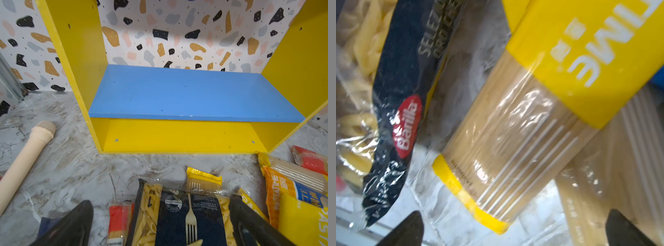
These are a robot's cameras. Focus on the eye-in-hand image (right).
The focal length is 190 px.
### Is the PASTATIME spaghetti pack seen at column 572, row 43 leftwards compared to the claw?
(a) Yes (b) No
(b) No

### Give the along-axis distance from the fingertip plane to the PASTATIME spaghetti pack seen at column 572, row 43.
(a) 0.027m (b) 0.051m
(b) 0.051m

